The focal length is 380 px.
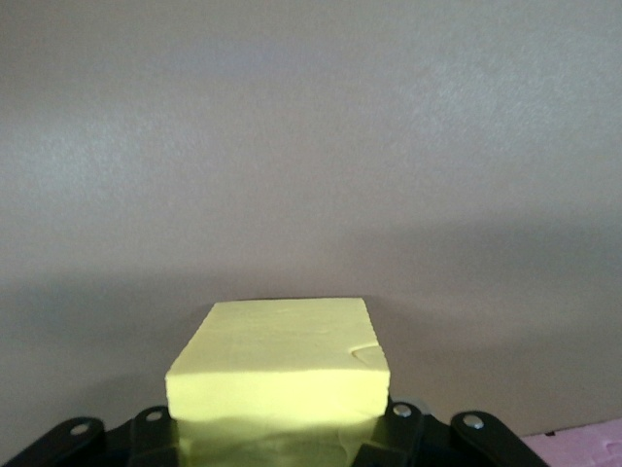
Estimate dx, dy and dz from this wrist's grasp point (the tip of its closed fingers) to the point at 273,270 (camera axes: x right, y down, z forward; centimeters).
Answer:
(-0.7, -4.3, 0.7)

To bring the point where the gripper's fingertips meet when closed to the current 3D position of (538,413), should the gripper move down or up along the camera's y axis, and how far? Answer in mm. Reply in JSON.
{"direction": "down", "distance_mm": 24}

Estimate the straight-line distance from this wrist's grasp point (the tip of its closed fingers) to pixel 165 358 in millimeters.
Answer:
60

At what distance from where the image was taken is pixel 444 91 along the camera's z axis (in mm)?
163

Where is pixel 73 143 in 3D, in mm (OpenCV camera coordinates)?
(-108, -41, 168)

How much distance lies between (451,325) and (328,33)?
0.141 m

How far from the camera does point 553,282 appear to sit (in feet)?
0.557

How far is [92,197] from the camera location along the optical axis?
0.556 feet

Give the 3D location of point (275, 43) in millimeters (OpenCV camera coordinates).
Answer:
(-16, -83, 162)

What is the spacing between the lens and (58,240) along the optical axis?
17.1 cm

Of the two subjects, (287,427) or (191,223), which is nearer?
(287,427)

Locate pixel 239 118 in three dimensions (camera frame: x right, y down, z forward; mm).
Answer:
(-32, -51, 166)

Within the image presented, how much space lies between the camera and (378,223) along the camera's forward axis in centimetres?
16.9

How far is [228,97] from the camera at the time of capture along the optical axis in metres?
0.165

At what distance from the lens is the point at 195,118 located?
166 mm

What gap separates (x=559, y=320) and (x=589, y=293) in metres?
0.018

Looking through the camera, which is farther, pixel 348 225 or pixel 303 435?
pixel 348 225

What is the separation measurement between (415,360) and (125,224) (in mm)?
147

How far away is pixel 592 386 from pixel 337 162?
0.158 meters

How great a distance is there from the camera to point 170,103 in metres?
0.165

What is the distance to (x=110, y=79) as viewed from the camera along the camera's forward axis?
16.5 centimetres

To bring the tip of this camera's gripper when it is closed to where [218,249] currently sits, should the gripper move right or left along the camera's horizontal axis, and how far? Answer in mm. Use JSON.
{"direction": "left", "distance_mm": 32}

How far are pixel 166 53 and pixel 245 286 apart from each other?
0.355ft

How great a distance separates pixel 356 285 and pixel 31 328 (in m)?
0.153
